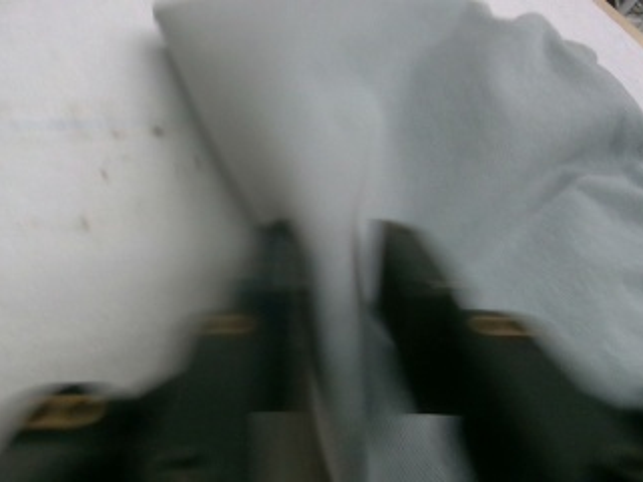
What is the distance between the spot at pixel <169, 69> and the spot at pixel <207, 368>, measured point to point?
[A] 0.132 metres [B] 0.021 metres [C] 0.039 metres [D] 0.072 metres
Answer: A
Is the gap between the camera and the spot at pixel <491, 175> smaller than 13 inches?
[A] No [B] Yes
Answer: B
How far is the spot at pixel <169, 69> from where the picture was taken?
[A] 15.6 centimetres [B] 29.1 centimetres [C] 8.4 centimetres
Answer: A
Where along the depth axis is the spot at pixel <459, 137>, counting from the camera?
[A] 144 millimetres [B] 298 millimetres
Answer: A
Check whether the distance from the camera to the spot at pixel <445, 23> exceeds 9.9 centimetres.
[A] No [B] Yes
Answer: B
